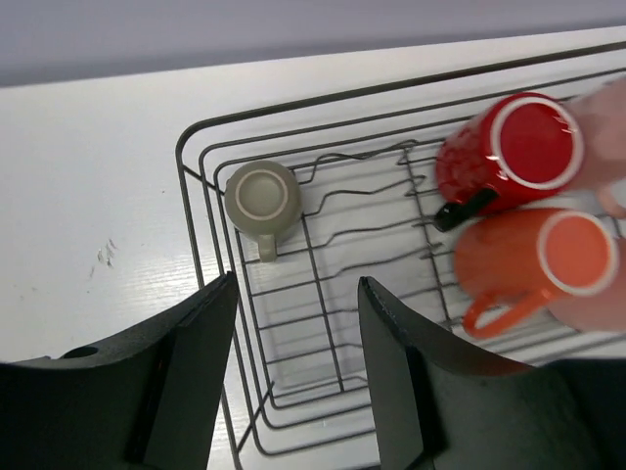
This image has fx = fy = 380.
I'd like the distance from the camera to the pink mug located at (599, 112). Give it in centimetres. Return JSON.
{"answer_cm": 28.2}

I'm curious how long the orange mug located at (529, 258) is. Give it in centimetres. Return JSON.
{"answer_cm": 11.8}

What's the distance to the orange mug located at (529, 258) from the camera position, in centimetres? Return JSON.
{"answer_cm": 26.1}

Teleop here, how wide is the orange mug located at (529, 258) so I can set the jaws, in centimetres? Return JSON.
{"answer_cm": 7.4}

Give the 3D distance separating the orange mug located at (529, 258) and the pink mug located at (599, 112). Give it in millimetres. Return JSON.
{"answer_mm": 128}

